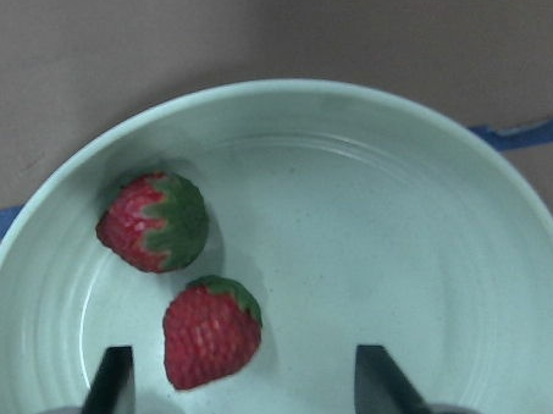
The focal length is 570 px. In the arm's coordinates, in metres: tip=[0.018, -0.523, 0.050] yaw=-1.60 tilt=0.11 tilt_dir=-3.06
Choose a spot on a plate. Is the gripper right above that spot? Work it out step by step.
Plate: at (370, 221)
Where the gripper would land: (242, 336)
Offset right in the picture ~ 0.043 m
Offset up in the picture ~ 0.031 m
Picture right, in the arm's axes = (cos(yaw), sin(yaw)) = (cos(-1.60), sin(-1.60)) = (-0.029, -1.000)
Picture up, in the arm's axes = (-sin(yaw), cos(yaw)) = (1.000, -0.029)
Move = offset right * picture right + offset up * picture up = 0.043 * (-0.029, -1.000) + 0.031 * (1.000, -0.029) = (0.030, -0.044) m
Target = tip + move = (0.018, -0.523) + (0.030, -0.044) = (0.048, -0.567) m
Length of the move = sqrt(0.030**2 + (-0.044)**2) = 0.053 m
Lined up (within 0.02 m)? 0.053 >= 0.02, so no
